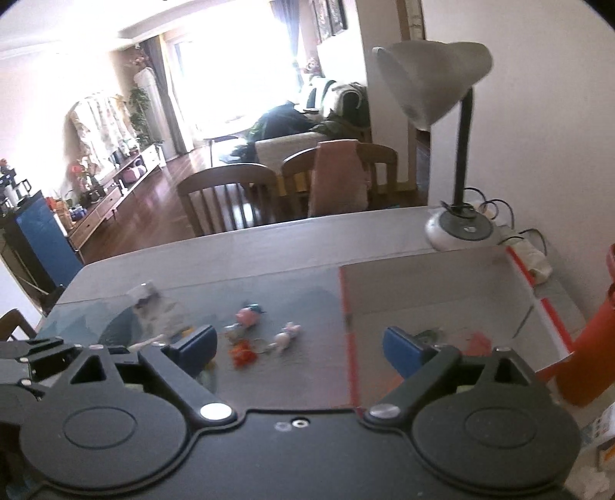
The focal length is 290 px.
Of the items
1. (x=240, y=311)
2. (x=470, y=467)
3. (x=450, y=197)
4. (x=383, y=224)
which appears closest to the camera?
(x=470, y=467)

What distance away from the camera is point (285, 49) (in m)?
3.570

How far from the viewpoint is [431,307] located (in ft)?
1.382

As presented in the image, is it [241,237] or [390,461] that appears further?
[241,237]

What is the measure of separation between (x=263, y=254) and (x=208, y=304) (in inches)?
6.31

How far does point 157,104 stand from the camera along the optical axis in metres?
3.611

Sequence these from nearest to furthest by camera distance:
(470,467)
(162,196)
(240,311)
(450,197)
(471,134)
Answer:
(470,467), (240,311), (471,134), (450,197), (162,196)

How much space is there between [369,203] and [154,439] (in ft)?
3.845

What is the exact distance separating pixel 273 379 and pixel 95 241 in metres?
3.140

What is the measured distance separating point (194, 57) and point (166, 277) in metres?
4.695

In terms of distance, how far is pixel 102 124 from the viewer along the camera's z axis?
2687 mm

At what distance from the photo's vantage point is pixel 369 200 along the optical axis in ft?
3.742

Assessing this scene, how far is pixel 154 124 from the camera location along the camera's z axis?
375.6 cm

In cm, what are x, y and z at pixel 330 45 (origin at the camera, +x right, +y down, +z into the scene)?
(30.2, -237.2, 245.2)

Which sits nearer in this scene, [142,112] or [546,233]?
[546,233]

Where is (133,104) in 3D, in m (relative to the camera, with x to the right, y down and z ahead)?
(-2.598, -2.427, 3.311)

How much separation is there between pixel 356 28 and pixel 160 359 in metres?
2.194

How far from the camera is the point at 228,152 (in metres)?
2.462

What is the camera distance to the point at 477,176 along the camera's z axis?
0.725 meters

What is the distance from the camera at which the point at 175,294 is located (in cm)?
55.1

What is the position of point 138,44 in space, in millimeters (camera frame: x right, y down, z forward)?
(-2625, -3470, 2970)

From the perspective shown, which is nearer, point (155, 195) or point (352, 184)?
point (352, 184)

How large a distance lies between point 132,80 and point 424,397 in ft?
17.039
